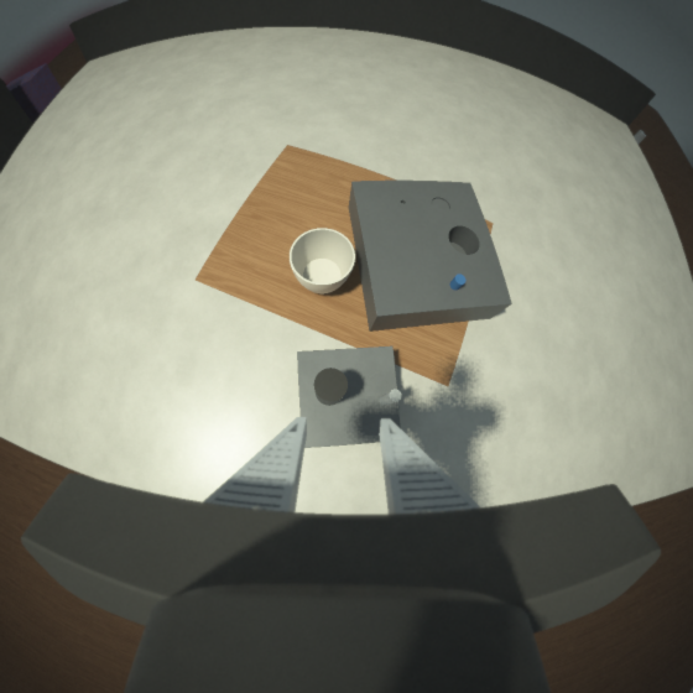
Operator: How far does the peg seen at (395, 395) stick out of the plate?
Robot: 5.6 cm.
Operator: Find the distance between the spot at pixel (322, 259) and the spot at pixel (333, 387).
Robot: 21.8 cm.
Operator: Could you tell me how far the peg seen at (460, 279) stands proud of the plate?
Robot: 1.8 cm.
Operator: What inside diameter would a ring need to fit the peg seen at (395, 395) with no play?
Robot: 1.2 cm.
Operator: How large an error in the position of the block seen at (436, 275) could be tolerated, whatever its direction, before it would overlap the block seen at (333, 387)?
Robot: 3.2 cm.
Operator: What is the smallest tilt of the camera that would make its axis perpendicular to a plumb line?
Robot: 76°.
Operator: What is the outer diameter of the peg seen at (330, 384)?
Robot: 3.1 cm.
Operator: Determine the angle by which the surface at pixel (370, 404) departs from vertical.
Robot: 90°.
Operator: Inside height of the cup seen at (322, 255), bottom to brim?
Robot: 5.5 cm.
